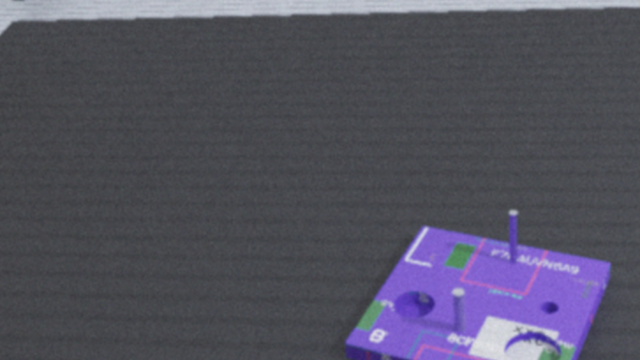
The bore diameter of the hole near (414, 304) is 23 millimetres.
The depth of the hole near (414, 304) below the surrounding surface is 9 millimetres.
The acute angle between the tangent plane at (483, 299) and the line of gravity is 90 degrees.
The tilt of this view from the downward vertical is 58 degrees.
